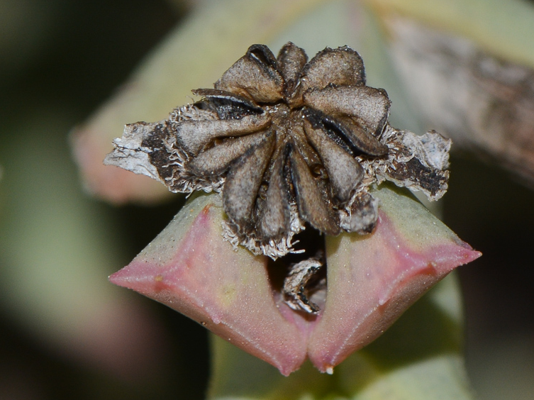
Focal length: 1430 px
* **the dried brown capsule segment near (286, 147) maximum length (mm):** 11
